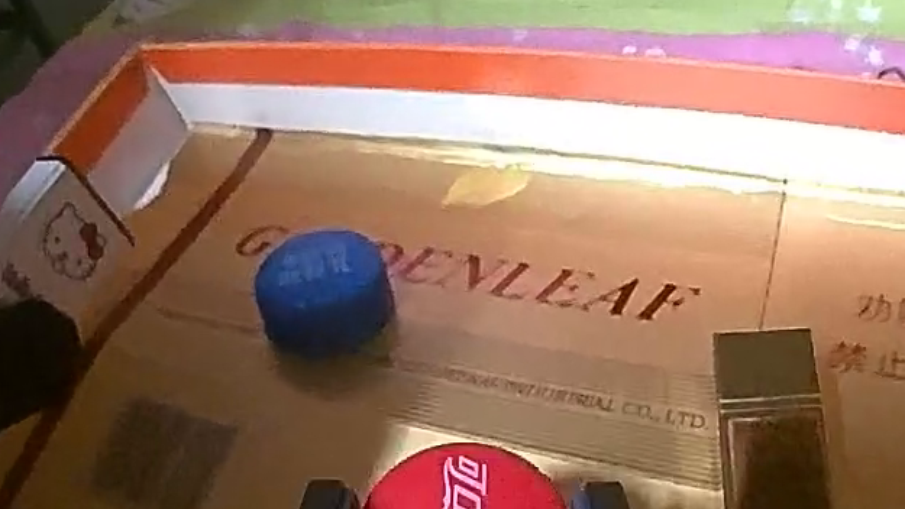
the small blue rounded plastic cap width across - 3.0 centimetres
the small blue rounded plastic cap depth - 19.1 centimetres
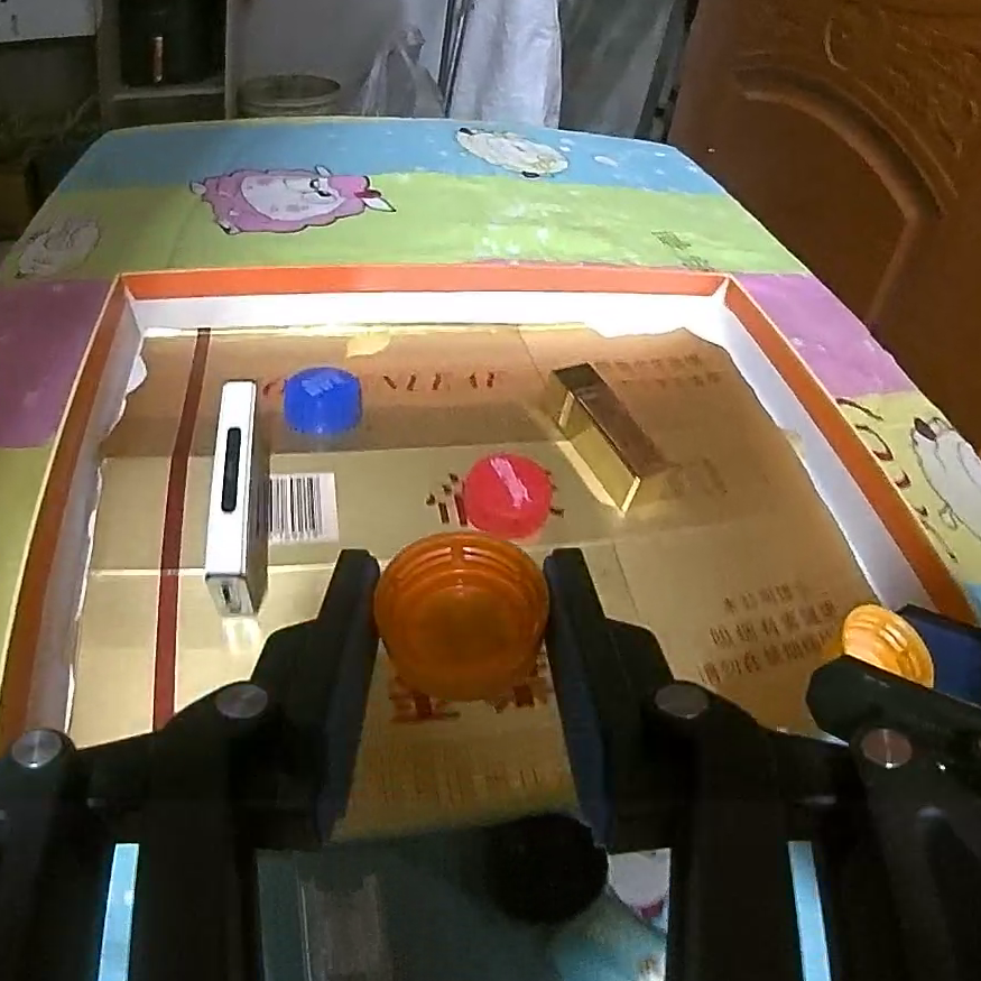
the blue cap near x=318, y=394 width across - 3.0 centimetres
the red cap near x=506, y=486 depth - 22.7 centimetres
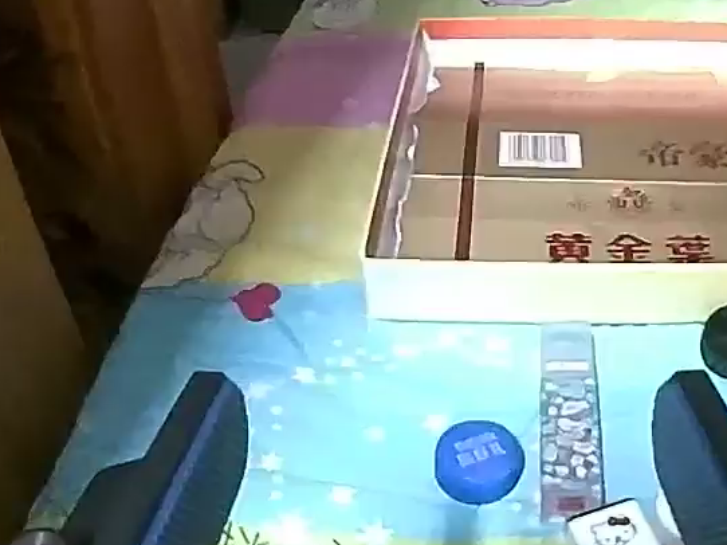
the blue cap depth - 26.7 centimetres
